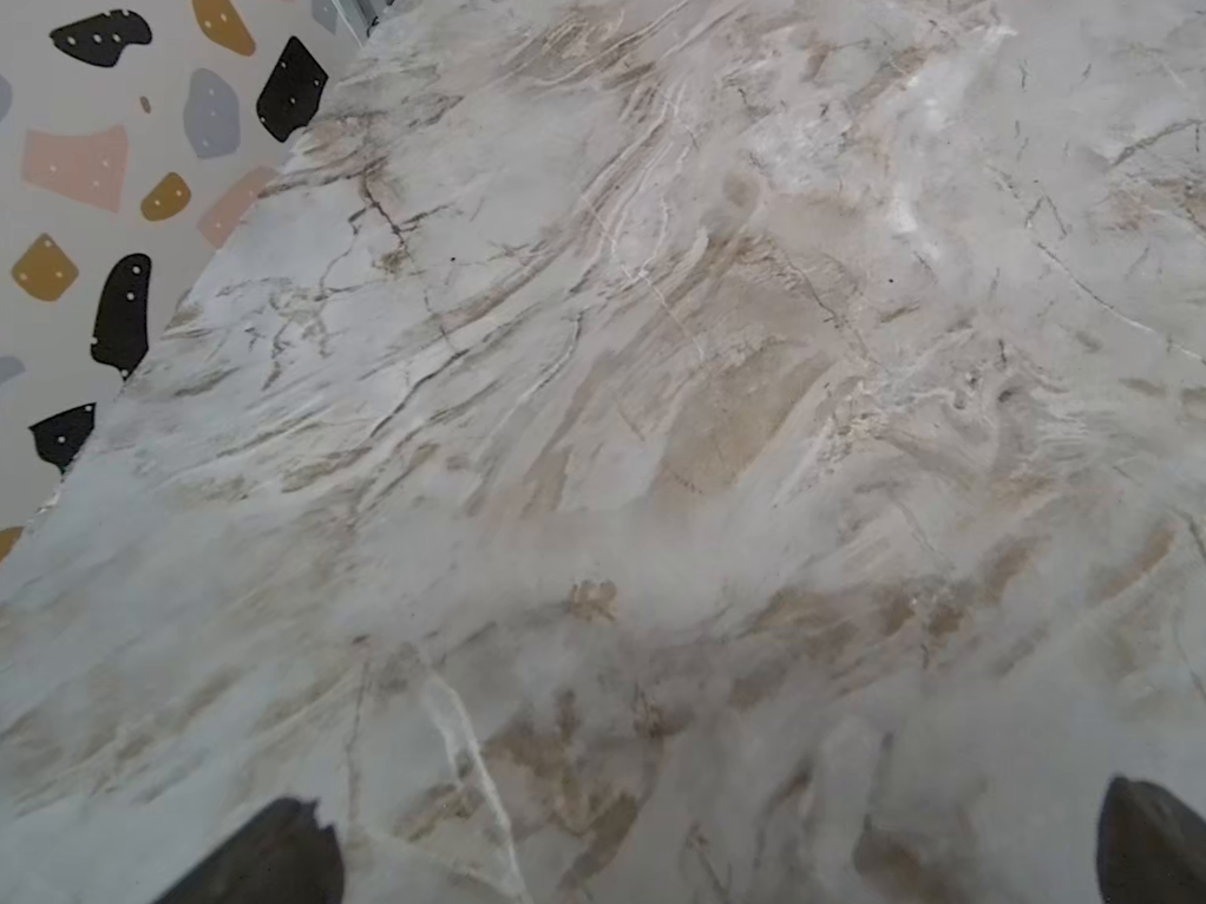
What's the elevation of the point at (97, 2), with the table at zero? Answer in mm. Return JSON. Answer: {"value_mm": 59}
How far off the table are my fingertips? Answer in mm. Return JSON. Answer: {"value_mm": 69}
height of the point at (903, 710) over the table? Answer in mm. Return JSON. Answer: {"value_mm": 0}
